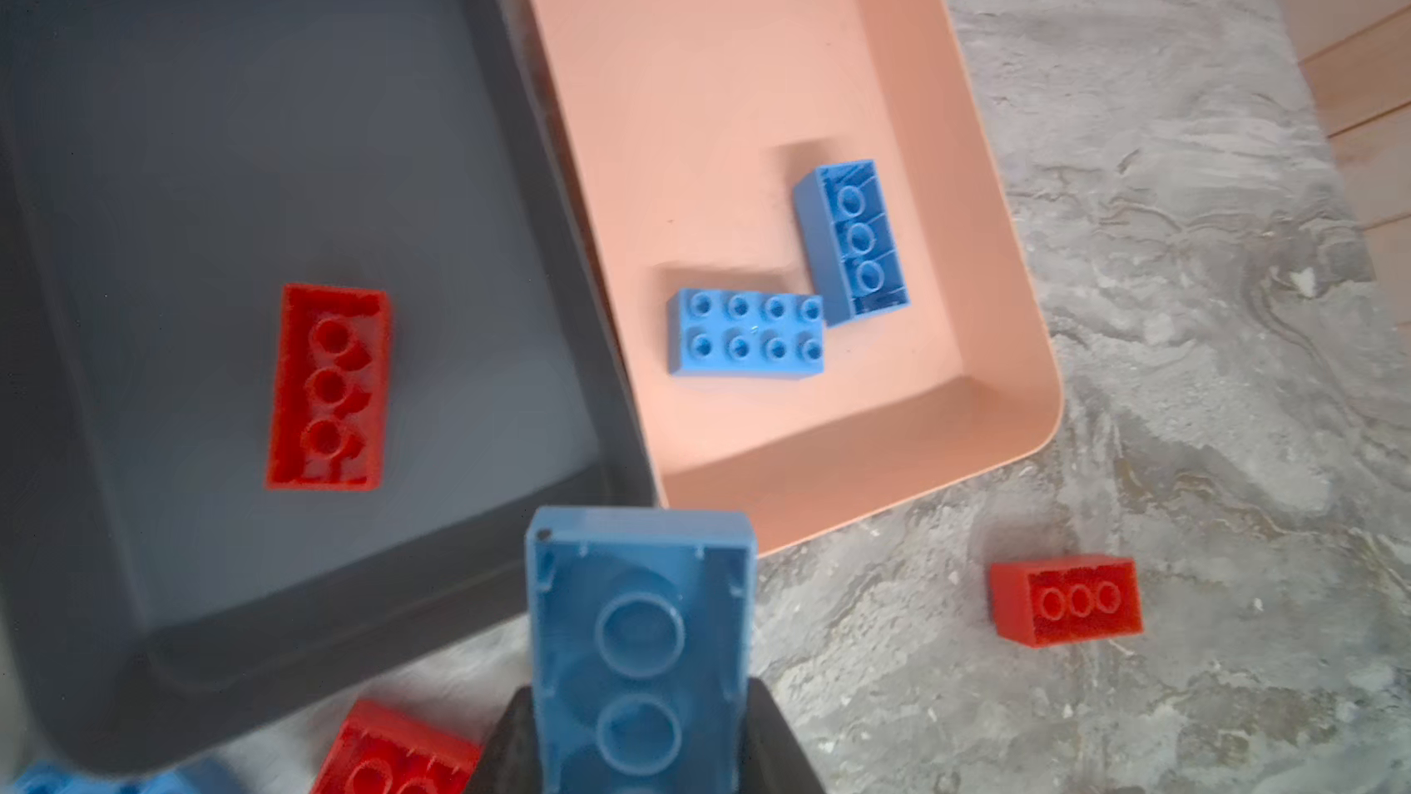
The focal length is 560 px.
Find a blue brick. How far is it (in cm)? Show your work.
Pixel: (644, 578)
Endpoints: (534, 692), (745, 692)
Span in the image = 745 - 534 = 211 px
Real span ≈ 3.2 cm
Distance from the camera = focal length * real span / span in the image = 560 * 3.2 / 211 = 8.5 cm
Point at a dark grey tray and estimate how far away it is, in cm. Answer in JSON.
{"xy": [200, 93], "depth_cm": 21.4}
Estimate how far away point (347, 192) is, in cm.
22.1
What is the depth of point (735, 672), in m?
0.083
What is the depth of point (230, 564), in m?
0.198
